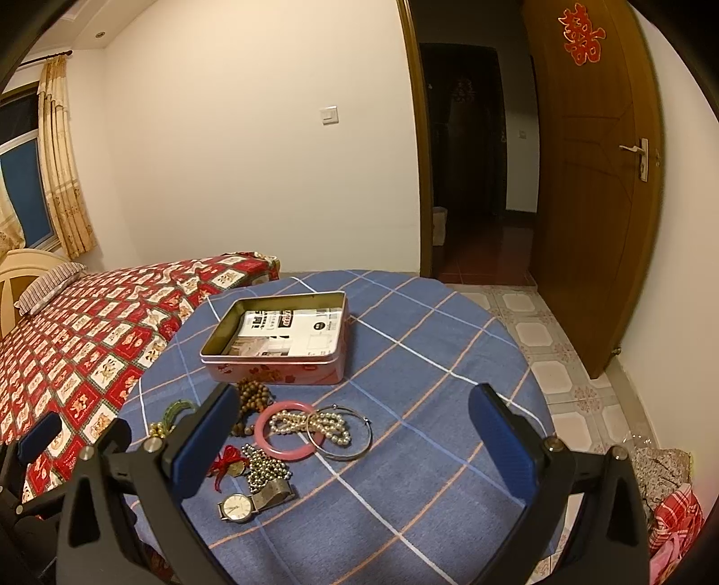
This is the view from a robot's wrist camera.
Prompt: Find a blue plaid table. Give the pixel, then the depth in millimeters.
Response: 432,455, 232 millimeters

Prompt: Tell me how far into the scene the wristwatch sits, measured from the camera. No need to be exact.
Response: It's 195 millimeters away.

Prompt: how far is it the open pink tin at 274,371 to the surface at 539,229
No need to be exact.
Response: About 1808 millimeters.

